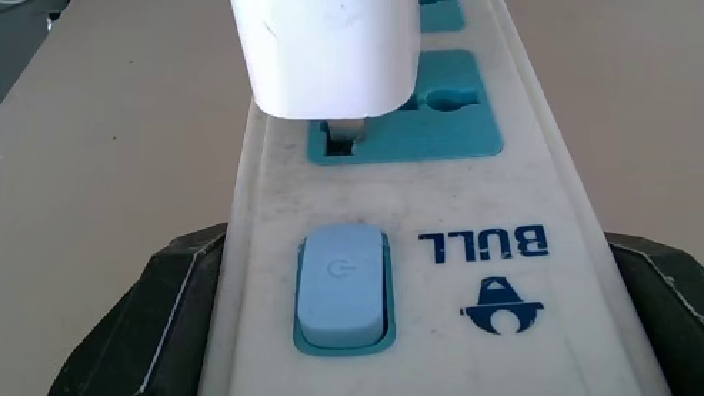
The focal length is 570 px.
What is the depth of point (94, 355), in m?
0.063
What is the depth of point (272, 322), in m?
0.074
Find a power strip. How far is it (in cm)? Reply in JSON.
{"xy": [516, 353], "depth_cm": 6.8}
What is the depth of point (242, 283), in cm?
7.7
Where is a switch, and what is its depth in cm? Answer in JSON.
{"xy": [342, 279], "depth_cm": 7.5}
